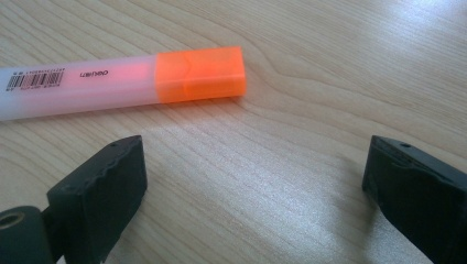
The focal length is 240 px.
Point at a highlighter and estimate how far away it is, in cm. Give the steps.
Location: (177, 76)
Edges: (118, 58), (123, 106)
Size in pixels = √((123 − 118)² + (106 − 58)²) = 48 px
Physical size ≈ 2.3 cm
Distance = focal length × physical size / size in pixels = 240 × 2.3 / 48 = 11.5 cm
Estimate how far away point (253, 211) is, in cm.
9.4
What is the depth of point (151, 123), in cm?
11.3
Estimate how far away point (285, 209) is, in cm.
9.5
